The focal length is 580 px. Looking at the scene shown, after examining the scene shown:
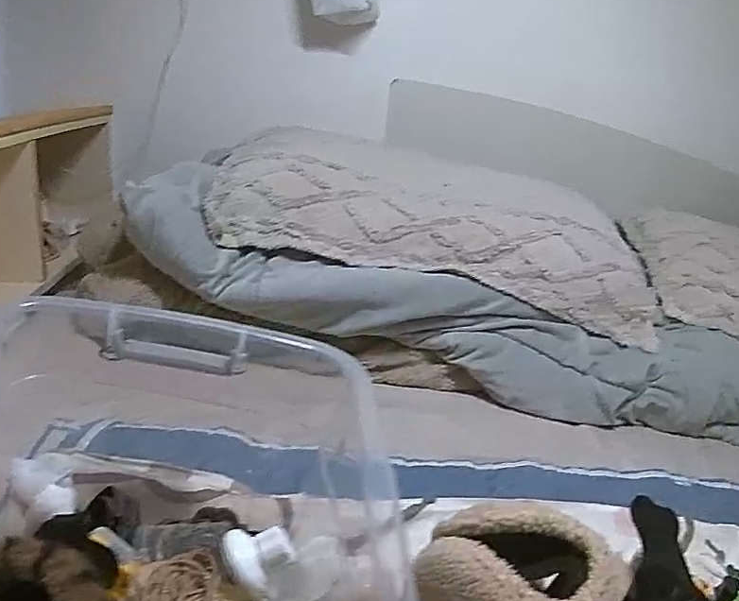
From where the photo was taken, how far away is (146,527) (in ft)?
1.239

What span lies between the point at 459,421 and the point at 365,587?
20.58 inches

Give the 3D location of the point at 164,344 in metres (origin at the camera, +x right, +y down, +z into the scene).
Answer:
(-0.144, 0.028, 0.393)

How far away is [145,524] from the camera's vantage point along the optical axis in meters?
0.381

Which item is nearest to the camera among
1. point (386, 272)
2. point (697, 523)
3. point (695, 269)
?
point (697, 523)

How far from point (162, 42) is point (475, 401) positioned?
916mm

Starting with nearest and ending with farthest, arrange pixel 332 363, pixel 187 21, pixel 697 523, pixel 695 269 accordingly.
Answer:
pixel 332 363 < pixel 697 523 < pixel 695 269 < pixel 187 21

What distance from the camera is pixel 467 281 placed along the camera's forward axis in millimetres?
788

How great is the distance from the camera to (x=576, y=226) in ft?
2.849

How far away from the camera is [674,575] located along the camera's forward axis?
14.22 inches

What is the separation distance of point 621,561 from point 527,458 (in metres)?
0.305

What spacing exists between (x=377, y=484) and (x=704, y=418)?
747 mm

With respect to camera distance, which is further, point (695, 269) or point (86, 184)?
point (86, 184)

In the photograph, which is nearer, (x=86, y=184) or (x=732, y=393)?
(x=732, y=393)

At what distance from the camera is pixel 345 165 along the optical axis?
88.8 centimetres

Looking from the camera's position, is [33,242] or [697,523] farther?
[33,242]

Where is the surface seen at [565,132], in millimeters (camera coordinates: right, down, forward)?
(423, -378, 1174)

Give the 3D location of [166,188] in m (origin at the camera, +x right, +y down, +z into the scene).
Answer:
(-0.265, -0.162, 0.752)

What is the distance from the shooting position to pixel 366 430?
31.2 centimetres

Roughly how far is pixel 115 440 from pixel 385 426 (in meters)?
0.316

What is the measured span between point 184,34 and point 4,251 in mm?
568

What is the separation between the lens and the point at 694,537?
53.1 cm

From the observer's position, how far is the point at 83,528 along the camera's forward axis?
0.318 meters
